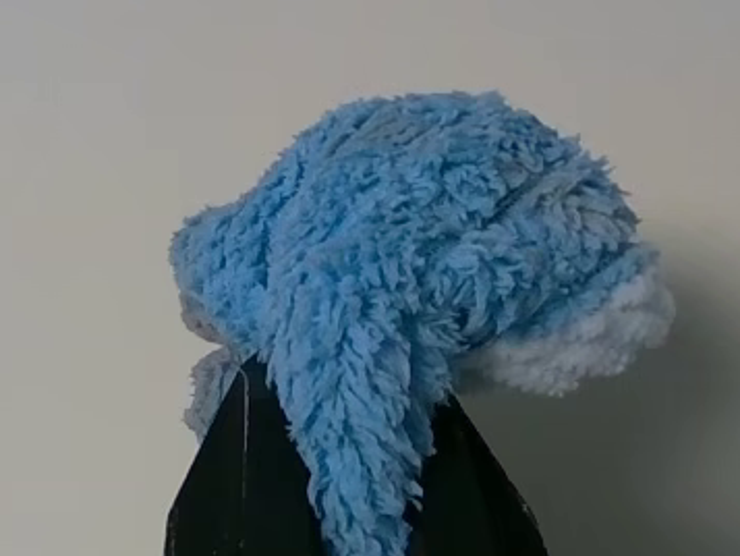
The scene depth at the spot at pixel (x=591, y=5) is 30.7 cm.
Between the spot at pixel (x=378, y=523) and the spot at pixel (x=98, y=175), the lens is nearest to the spot at pixel (x=378, y=523).
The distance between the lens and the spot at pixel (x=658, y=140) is 27.4 cm.
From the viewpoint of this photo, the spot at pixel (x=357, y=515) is 8.7 cm away.
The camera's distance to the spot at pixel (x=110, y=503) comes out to 26.2 cm.
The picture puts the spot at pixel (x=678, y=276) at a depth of 25.2 cm.
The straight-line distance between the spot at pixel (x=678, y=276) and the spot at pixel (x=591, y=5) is 11.2 cm.
